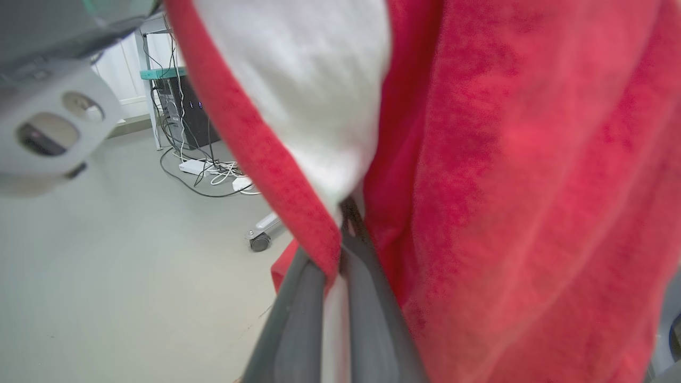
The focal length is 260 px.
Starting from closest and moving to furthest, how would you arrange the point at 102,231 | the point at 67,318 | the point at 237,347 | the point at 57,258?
the point at 237,347 → the point at 67,318 → the point at 57,258 → the point at 102,231

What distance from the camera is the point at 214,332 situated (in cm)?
61.3

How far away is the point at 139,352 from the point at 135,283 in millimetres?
250

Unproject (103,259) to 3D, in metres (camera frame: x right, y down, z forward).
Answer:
(-0.781, 0.231, 0.843)

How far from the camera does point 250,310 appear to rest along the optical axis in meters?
0.663

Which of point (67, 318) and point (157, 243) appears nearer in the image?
point (67, 318)

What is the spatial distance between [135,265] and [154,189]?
0.581m

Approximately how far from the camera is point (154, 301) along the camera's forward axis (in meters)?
0.695

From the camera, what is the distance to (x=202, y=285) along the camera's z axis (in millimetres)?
739

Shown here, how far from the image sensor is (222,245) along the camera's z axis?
2.922ft

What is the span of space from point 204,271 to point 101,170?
4.221 ft

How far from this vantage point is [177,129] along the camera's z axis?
5.587 feet

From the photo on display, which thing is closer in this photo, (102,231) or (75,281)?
(75,281)

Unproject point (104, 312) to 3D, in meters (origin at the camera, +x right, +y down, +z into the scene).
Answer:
(-0.621, 0.324, 0.666)

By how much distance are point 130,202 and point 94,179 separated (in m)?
0.475

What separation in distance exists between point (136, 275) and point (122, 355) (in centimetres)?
27.2

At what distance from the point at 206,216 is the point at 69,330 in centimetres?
51.7

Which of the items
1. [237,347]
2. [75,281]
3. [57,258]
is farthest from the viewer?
[57,258]

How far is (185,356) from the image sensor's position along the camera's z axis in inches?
22.16

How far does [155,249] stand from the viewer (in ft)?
2.900

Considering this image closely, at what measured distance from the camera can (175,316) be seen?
2.145 feet

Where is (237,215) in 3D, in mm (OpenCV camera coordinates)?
(-403, 99, 1048)
